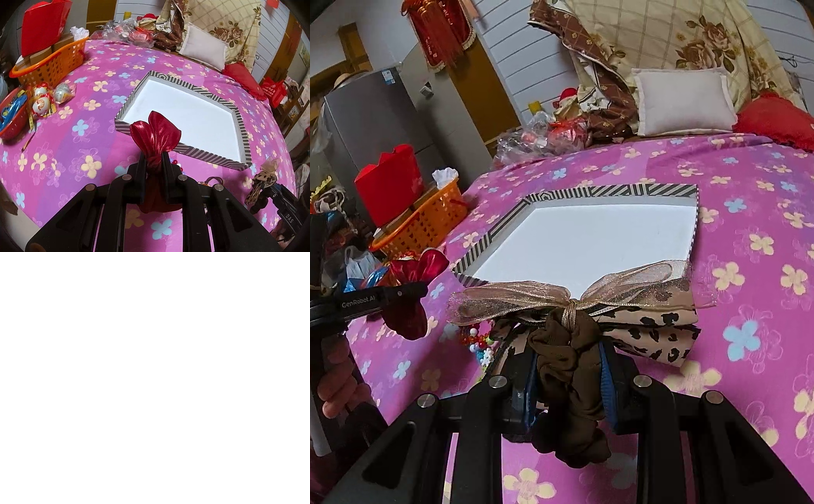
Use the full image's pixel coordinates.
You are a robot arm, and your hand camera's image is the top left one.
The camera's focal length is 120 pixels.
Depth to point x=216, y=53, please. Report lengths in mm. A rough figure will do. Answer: 750 mm
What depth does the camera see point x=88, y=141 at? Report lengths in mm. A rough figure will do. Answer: 208 mm
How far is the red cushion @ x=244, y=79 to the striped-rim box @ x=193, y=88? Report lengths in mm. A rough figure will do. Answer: 657 mm
